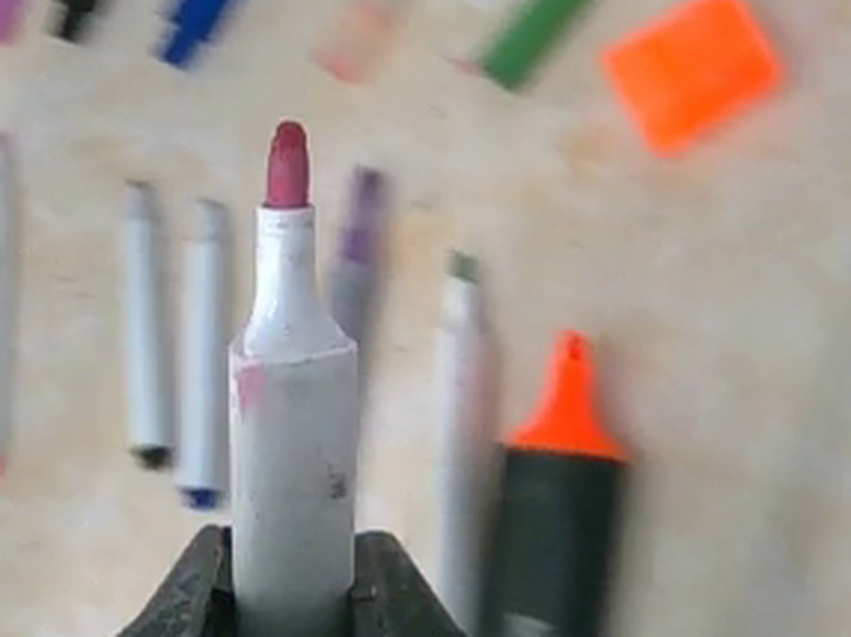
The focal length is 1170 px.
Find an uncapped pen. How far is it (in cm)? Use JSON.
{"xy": [290, 456], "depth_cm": 11.1}
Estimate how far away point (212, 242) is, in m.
0.314
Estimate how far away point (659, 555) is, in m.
0.244
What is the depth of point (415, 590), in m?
0.119
